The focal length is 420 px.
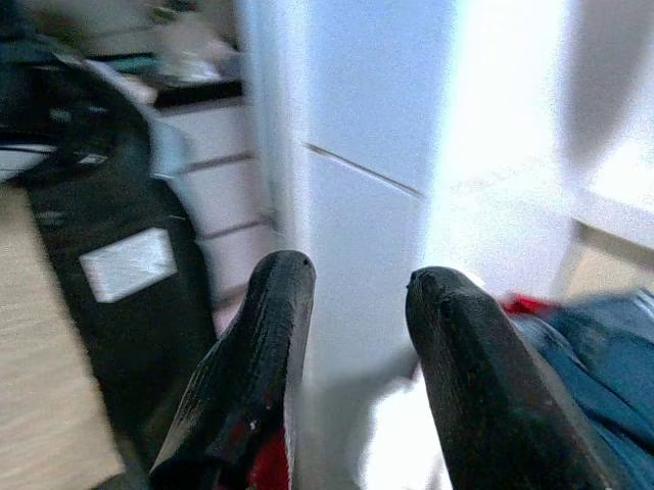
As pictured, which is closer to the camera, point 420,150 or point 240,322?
point 240,322

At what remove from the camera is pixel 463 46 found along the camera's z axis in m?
0.199

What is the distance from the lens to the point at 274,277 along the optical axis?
8.1 cm

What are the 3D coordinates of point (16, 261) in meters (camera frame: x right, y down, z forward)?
(-0.219, 0.015, 0.291)

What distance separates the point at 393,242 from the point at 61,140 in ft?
0.868

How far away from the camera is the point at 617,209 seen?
0.407m

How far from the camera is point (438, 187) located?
240 millimetres

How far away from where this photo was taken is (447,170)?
0.235m

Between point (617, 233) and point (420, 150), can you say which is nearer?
point (420, 150)

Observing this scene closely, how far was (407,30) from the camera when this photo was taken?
0.220 metres

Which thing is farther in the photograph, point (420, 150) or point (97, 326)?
point (97, 326)

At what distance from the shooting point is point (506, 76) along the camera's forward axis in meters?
0.219

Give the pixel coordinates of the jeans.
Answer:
(602, 357)

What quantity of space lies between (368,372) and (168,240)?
0.691 feet

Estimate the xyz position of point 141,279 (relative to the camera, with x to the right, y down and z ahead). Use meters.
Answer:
(-0.163, 0.035, 0.363)

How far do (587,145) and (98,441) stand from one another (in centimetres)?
51.1

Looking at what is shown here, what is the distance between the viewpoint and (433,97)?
22.1 centimetres

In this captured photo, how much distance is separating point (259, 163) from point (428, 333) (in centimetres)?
29.3
